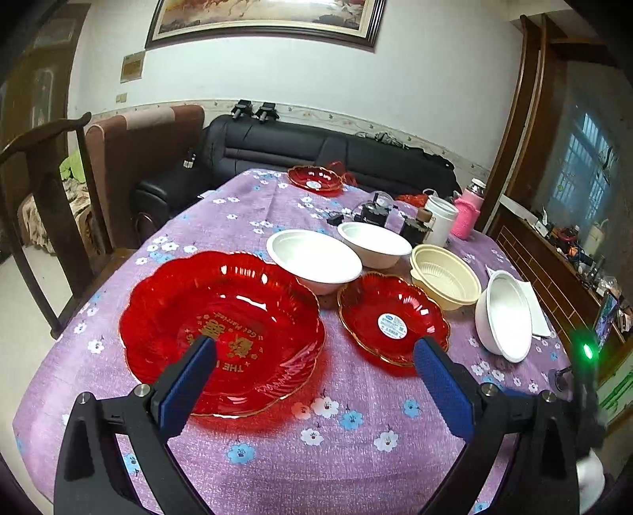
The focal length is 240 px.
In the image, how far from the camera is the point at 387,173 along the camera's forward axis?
1463 mm

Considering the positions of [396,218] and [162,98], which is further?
[162,98]

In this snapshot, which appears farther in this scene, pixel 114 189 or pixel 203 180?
pixel 203 180

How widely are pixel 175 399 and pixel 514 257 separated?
5.054 ft

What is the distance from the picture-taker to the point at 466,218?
0.601m

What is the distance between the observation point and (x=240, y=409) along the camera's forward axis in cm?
15.0

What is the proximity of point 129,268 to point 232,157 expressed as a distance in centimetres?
138.0

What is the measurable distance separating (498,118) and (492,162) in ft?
1.331

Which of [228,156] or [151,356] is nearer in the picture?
[151,356]

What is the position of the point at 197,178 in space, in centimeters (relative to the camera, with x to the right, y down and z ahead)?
(-73.5, -55.2, 131.4)

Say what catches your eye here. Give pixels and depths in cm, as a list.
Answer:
- large red plate (220, 329): 25.0 cm
- smaller gold-rimmed red plate (391, 316): 32.9 cm
- white jar (439, 217): 49.8 cm
- pink bottle (469, 215): 59.4 cm
- cream bowl (446, 279): 42.9 cm

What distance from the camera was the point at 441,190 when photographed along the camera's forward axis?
4.834 ft

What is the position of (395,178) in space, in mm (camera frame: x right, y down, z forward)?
(525, -586, 1471)

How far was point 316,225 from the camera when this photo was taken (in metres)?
0.501

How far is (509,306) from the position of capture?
1.091ft

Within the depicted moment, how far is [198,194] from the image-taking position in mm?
1299

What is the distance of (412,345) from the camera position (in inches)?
11.53

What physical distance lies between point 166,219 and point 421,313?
127.5 cm
